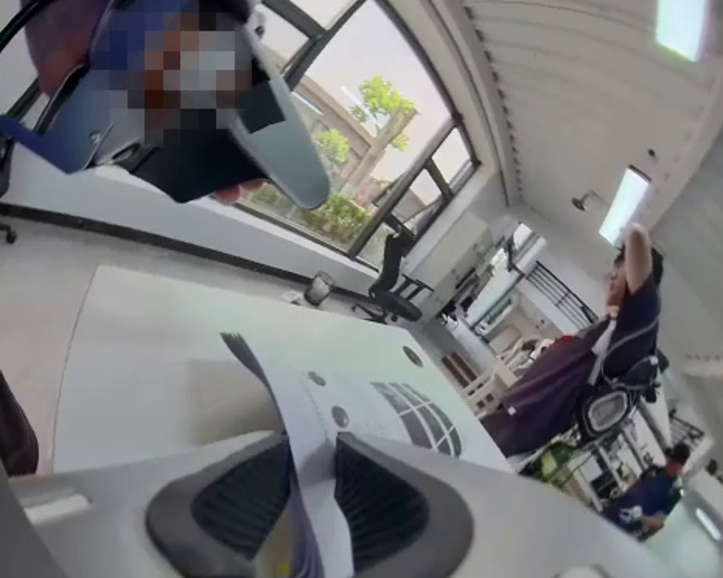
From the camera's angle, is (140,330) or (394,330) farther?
(394,330)

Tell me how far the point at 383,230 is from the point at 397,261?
2.182 feet

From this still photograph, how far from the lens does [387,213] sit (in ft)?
9.327

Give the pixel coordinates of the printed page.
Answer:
[398,410]

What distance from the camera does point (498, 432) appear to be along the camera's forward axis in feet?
2.346

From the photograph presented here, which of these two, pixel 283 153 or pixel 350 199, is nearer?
pixel 283 153

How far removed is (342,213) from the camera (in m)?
2.659

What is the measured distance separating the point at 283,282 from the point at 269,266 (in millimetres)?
226

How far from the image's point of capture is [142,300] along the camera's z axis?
0.150 m

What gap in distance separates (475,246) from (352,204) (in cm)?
173.5

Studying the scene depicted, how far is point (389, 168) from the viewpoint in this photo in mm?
2582

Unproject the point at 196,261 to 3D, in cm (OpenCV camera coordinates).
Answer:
(-126.5, -24.6, 154.5)

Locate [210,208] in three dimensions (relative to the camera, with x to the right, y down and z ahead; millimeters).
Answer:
(-1061, -616, 1450)

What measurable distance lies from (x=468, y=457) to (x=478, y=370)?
13.144 feet

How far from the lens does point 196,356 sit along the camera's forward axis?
0.502 feet

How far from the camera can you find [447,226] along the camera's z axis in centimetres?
331.3

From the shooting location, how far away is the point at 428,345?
11.865 ft

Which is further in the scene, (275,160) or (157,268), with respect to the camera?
(157,268)
